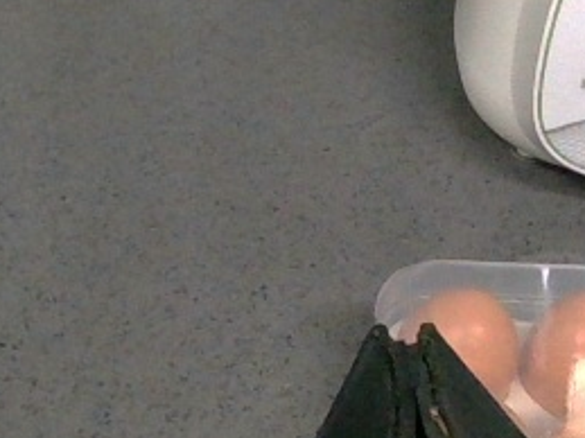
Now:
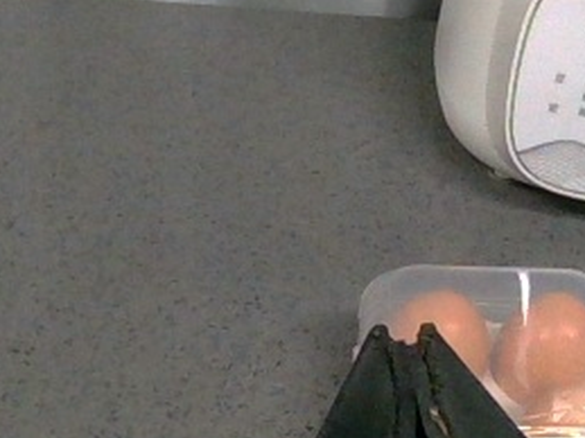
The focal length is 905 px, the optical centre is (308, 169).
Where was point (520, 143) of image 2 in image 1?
[548, 121]
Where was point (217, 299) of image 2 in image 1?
[221, 288]
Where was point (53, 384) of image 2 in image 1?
[41, 383]
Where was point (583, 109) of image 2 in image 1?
out of view
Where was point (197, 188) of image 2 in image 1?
[200, 166]
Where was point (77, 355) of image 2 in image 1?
[68, 350]
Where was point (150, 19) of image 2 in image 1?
out of view
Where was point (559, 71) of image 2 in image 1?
out of view
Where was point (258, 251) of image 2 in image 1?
[265, 236]
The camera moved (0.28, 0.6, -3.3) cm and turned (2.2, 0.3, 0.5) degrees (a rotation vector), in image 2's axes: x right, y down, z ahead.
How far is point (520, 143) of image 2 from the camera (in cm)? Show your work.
Match in image 1: (548, 121)
Lens distortion: small
Without the rotation = (548, 121) rotated by (-2.2, -0.3, -0.5) degrees = (542, 154)
Disparity in x = 542 - 520 = 22 px
Pixels from centre = 542 - 308 = 234 px
Depth = (focal length * move right - pixels from centre * move ahead) / disparity = (905 * 0.28 - 234 * (-3.3)) / 22 = (253.4 - (-772.2)) / 22 = 1025.6 / 22 = 46.6 cm
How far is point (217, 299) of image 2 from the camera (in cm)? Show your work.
Match in image 1: (221, 288)
Lens distortion: small
Without the rotation = (221, 288) rotated by (-2.2, -0.3, -0.5) degrees = (217, 324)
Disparity in y = 324 - 299 = 25 px
Pixels from centre = 324 - 169 = 155 px
Depth = (focal length * move down - pixels from centre * move ahead) / disparity = (905 * 0.6 - 155 * (-3.3)) / 25 = (543 - (-511.5)) / 25 = 1054.5 / 25 = 42.2 cm
